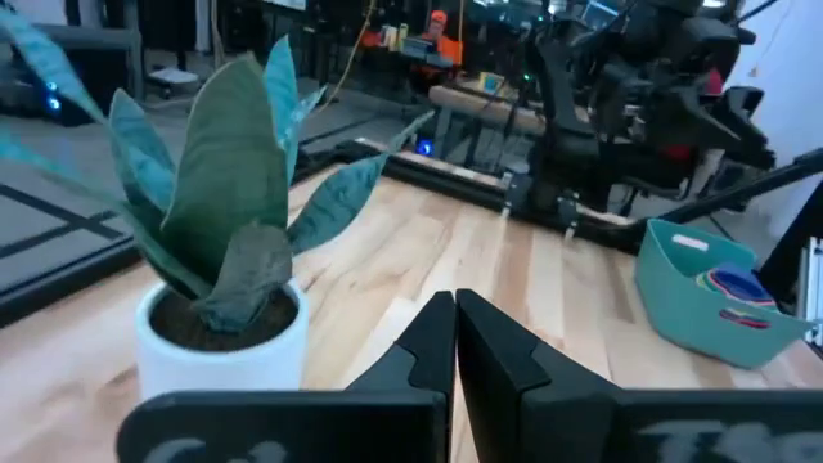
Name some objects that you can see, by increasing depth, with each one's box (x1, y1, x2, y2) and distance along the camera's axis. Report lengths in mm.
green potted plant: [0, 9, 431, 399]; 226 mm
teal plastic basket: [635, 220, 813, 369]; 433 mm
folded colorful cloth: [696, 264, 777, 310]; 462 mm

